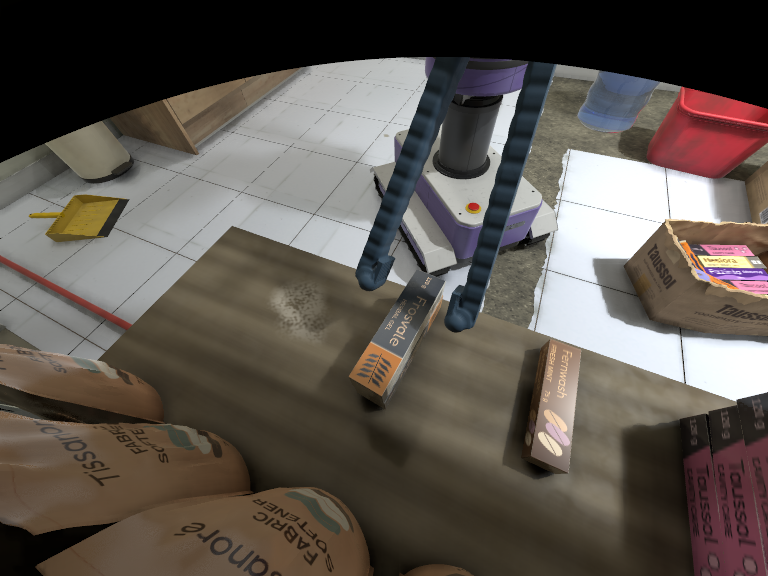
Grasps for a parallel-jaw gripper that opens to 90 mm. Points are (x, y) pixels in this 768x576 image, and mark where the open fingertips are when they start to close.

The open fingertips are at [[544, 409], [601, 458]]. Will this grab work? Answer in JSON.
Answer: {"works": false, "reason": "finger_hits_object"}

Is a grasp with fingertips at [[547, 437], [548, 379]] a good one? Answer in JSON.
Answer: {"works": false, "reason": "too_narrow"}

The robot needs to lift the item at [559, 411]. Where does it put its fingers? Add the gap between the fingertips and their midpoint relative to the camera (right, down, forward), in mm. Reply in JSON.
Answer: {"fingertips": [[519, 379], [580, 427]], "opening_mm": 80, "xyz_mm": [205, 143, 362]}

